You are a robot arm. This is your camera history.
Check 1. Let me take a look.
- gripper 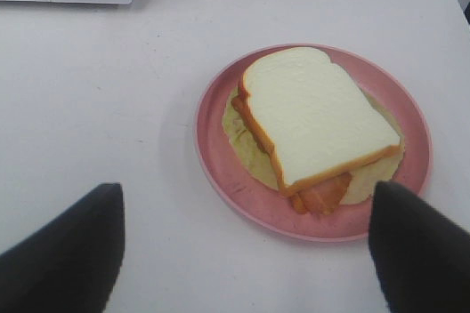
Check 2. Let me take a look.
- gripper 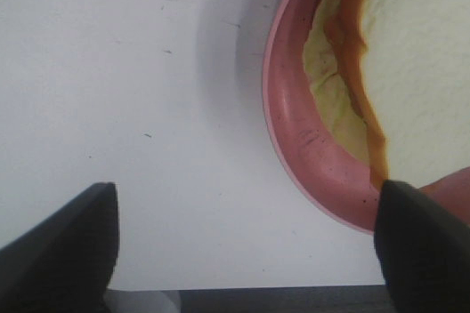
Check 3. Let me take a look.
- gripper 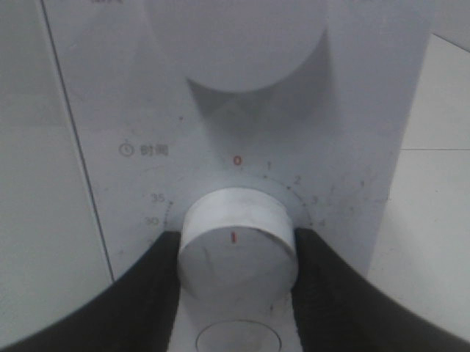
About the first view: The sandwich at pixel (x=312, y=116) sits 25.8 centimetres from the gripper's fingertips.
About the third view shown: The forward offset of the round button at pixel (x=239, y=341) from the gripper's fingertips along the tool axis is 1.5 centimetres.
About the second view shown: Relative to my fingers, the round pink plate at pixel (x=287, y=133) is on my right.
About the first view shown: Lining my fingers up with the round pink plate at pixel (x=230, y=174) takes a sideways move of 1.0 centimetres to the left.
